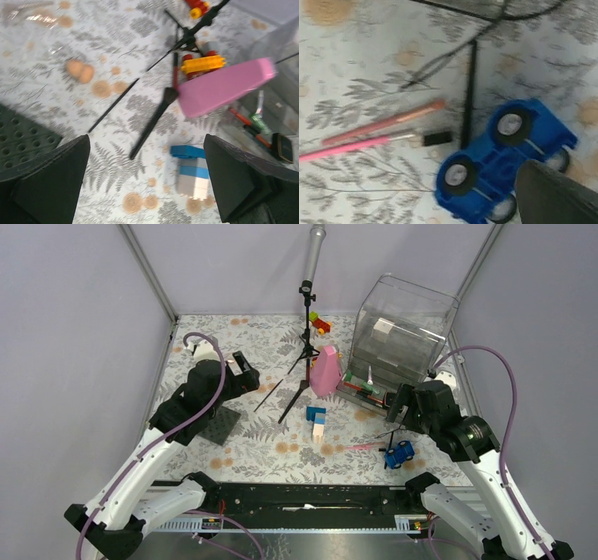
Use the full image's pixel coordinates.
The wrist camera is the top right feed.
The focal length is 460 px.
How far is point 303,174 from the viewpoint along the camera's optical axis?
370mm

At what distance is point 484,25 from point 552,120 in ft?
0.283

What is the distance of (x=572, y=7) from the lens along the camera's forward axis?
334mm

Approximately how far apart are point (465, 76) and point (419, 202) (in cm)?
10.4

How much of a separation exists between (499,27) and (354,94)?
121mm

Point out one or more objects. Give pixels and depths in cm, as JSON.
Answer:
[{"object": "blue toy car", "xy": [506, 162], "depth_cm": 31.4}]

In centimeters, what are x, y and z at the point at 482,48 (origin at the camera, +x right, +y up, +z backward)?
(2.3, 4.6, -34.4)

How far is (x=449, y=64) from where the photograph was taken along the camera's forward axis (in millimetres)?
347

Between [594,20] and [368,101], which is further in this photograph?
[368,101]

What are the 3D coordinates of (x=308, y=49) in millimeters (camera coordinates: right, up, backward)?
(-112, 50, -358)

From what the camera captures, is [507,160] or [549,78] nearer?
[507,160]

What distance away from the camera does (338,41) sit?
35.4 centimetres

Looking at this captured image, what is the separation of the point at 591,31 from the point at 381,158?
17.8 cm

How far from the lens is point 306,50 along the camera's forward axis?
1.174ft

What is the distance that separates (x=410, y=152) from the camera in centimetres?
35.8

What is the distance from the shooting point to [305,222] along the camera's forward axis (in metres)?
0.375

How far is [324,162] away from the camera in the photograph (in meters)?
0.367
